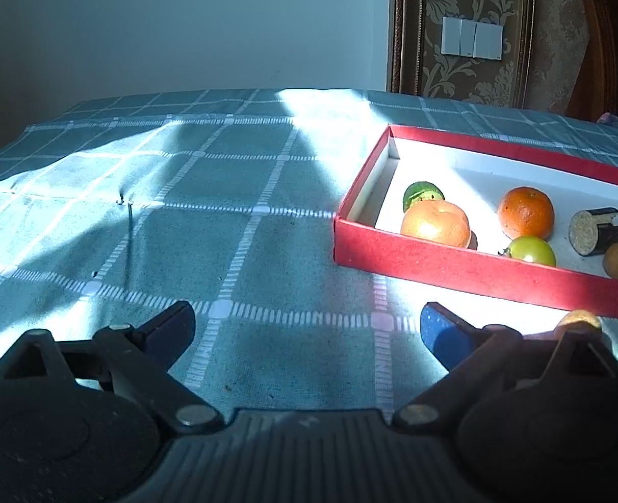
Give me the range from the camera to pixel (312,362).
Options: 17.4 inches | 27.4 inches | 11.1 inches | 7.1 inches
7.1 inches
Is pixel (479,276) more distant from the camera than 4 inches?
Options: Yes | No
Yes
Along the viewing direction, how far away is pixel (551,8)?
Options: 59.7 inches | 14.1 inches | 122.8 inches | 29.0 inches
29.0 inches
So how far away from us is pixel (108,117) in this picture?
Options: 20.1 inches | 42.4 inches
20.1 inches
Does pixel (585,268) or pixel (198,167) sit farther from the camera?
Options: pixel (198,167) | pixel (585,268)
pixel (198,167)
